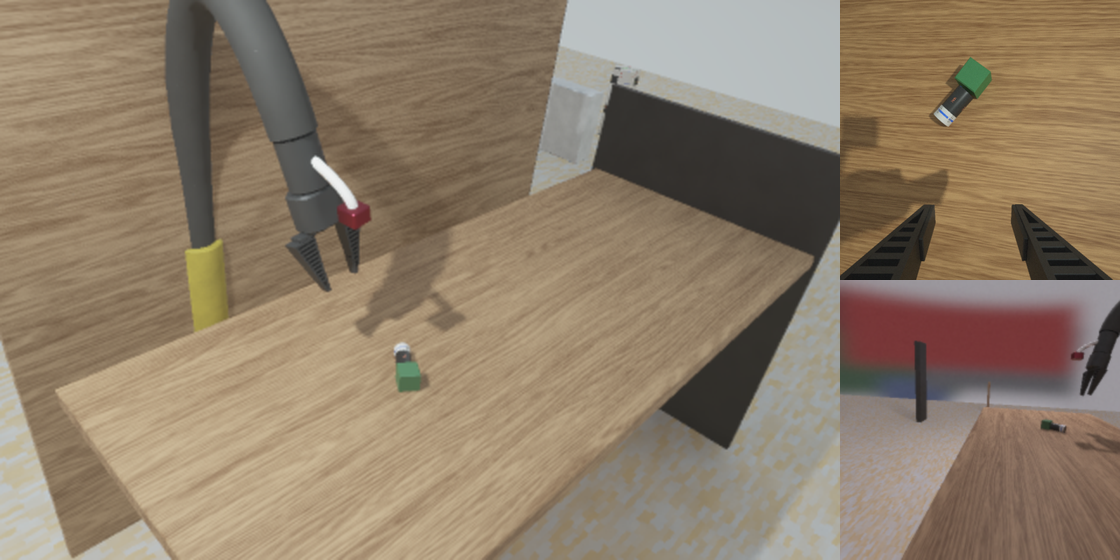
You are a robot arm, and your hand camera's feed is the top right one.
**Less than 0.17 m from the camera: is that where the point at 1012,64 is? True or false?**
False.

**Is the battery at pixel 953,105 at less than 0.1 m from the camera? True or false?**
False.

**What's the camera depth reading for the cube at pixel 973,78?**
Around 0.225 m.

